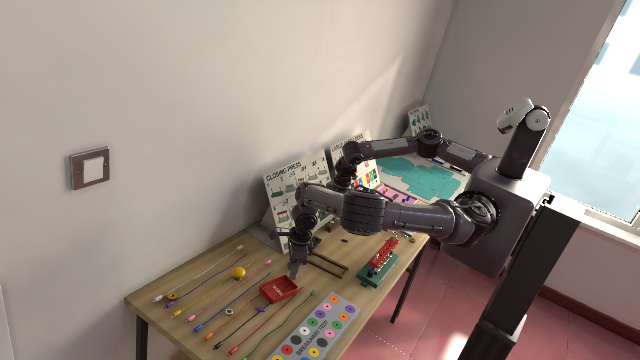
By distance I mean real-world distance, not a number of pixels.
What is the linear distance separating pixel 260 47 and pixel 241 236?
0.695m

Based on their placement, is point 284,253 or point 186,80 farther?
point 284,253

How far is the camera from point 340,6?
1.506 meters

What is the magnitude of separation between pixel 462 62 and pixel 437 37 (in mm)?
263

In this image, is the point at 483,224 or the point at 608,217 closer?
the point at 483,224

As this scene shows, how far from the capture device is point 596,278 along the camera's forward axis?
2.760 metres

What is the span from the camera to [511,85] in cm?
269.1

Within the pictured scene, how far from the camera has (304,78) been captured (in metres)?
1.500

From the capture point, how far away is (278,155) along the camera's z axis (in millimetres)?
1571

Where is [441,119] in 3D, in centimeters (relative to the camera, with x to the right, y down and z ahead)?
(90.5, -45.0, 299.5)

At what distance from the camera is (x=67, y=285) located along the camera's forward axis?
3.194ft

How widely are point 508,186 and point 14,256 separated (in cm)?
115.4

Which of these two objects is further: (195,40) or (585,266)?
(585,266)

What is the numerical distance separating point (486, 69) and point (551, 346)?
6.047 feet

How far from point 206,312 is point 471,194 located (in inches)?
32.08

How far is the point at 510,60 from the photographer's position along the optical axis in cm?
265.2

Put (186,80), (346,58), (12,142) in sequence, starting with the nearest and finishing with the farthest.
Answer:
(12,142), (186,80), (346,58)

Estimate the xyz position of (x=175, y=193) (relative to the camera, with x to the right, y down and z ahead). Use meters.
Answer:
(-0.418, 0.039, 1.163)

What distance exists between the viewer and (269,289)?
1.301m

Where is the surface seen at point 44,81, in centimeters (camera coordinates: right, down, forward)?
(-50.7, -18.1, 74.1)

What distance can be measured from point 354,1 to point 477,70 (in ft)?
5.010

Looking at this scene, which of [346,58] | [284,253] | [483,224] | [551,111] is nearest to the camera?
[483,224]

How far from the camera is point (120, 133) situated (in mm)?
924
